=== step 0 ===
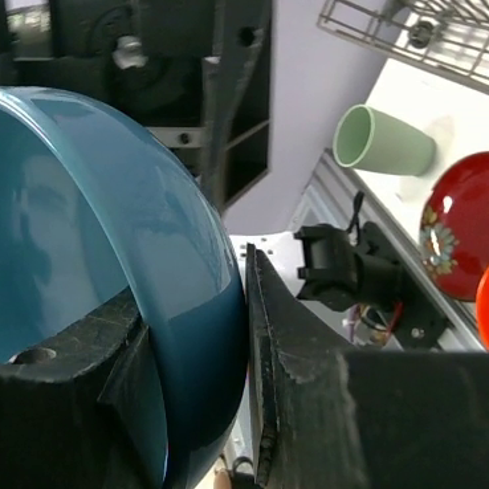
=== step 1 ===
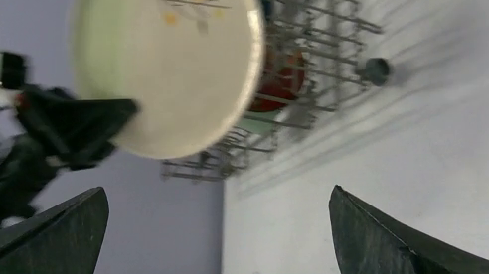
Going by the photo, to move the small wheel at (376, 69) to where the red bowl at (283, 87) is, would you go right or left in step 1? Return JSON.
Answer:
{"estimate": "left"}
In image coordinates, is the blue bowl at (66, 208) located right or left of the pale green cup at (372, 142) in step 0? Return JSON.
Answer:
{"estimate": "left"}
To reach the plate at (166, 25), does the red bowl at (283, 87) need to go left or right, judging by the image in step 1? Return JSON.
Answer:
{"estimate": "left"}
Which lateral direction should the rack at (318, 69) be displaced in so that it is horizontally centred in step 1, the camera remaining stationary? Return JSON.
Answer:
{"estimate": "left"}
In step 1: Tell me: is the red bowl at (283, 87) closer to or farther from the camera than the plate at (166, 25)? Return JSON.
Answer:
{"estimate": "farther"}
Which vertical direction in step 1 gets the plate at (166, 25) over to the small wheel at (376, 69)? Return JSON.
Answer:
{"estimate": "down"}
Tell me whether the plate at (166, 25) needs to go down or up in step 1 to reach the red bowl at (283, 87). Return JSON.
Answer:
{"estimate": "down"}
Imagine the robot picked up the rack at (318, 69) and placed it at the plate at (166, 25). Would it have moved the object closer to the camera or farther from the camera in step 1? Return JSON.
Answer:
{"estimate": "closer"}
